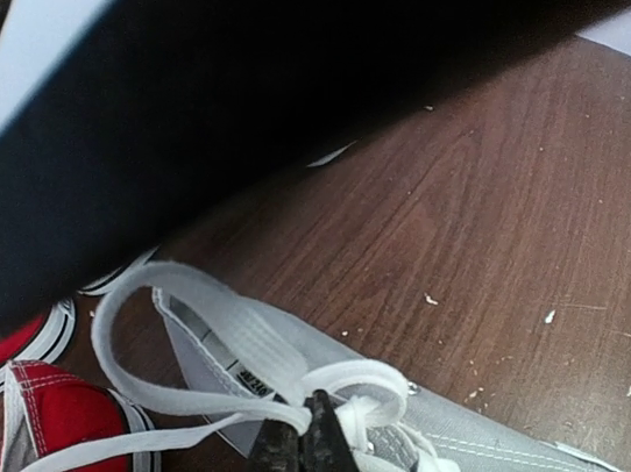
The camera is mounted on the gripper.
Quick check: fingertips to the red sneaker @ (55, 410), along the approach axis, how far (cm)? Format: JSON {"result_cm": 1.7}
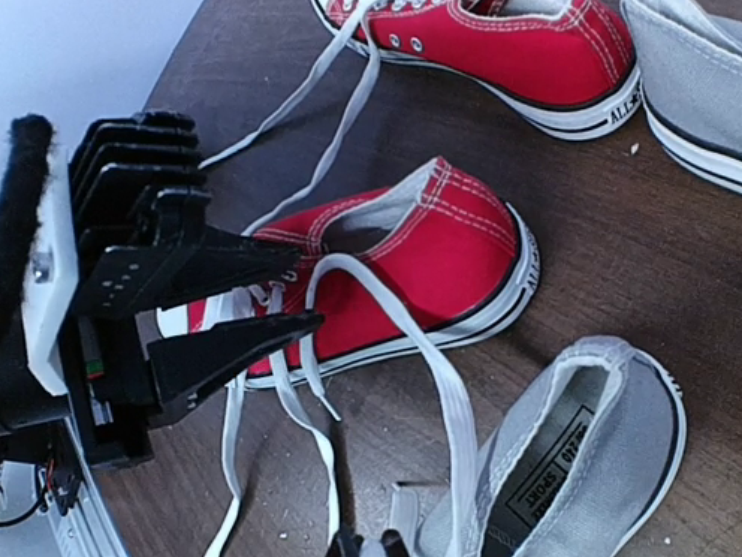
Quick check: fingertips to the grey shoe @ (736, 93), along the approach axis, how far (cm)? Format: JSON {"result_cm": 7.1}
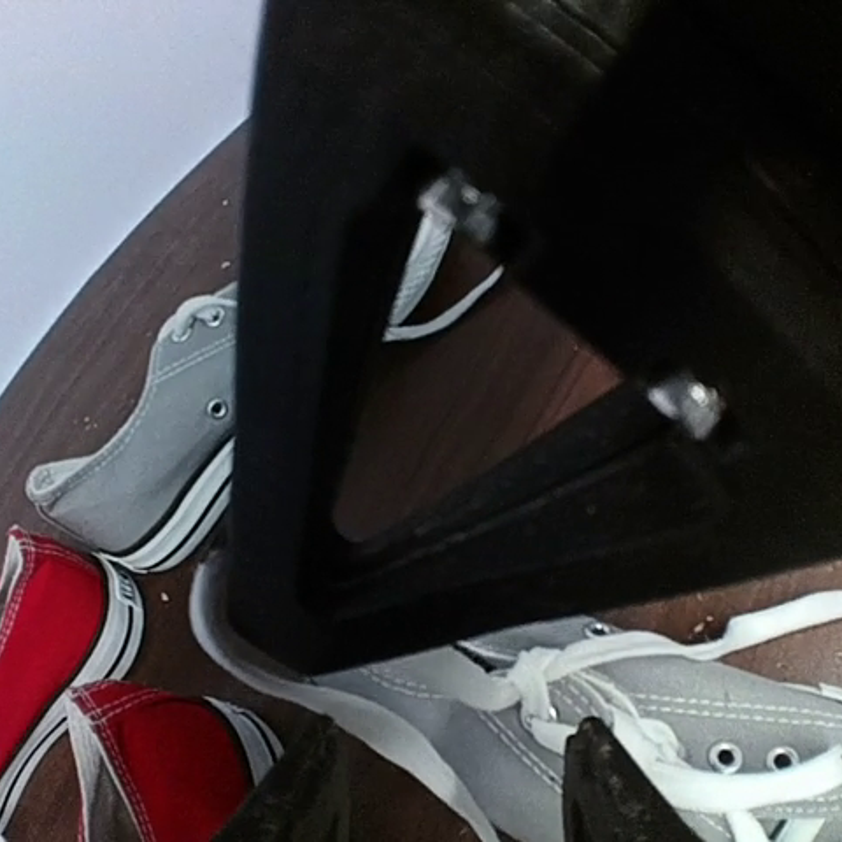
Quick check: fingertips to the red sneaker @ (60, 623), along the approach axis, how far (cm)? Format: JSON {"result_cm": 8.5}
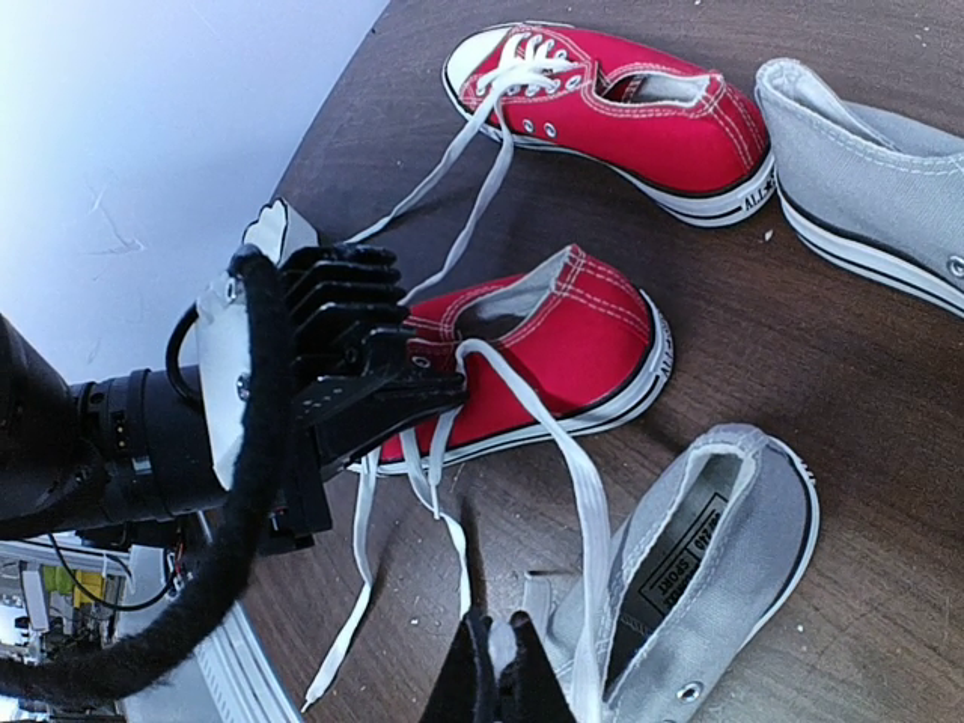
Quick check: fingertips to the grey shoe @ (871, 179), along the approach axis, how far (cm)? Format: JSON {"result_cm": 7.1}
